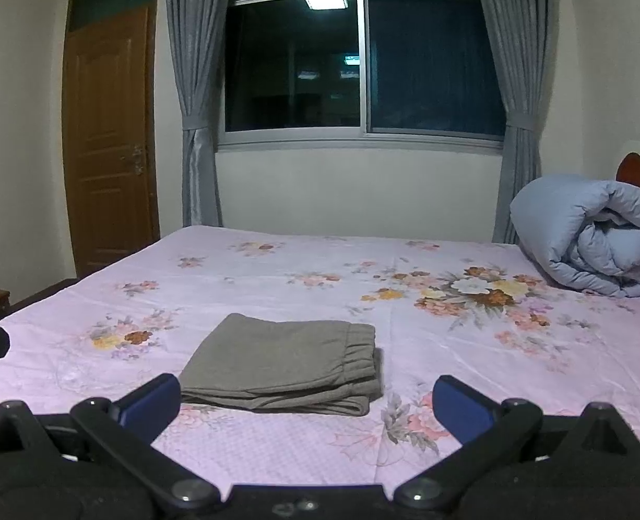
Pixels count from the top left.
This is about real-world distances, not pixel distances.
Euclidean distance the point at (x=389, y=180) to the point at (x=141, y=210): 148 cm
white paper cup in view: no
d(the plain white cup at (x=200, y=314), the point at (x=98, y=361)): not found
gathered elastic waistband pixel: (x=362, y=350)
